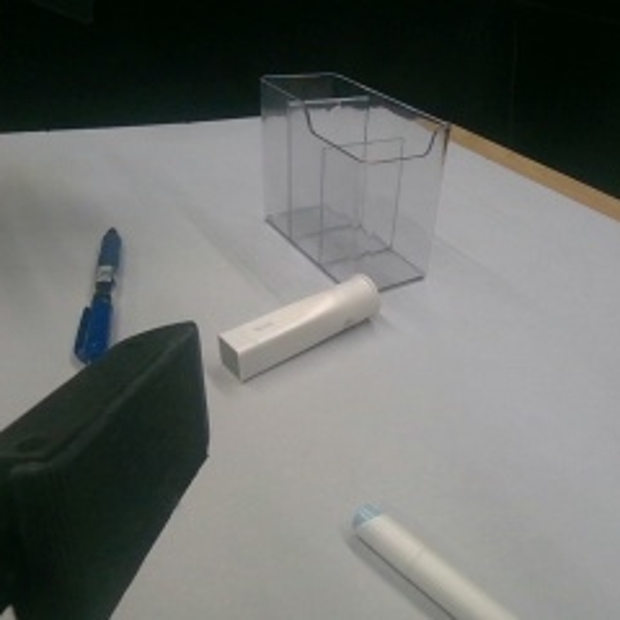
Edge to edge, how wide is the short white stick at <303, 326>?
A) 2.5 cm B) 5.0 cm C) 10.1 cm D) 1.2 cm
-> A) 2.5 cm
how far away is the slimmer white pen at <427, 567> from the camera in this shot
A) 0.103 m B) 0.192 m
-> B) 0.192 m
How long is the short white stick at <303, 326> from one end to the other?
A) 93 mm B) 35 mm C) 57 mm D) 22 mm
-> A) 93 mm
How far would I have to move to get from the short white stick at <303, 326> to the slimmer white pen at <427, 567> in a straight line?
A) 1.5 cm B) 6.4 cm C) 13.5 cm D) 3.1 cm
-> C) 13.5 cm
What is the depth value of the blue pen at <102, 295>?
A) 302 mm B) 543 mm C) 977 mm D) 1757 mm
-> A) 302 mm
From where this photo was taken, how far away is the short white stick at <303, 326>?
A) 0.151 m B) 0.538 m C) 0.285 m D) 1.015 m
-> C) 0.285 m
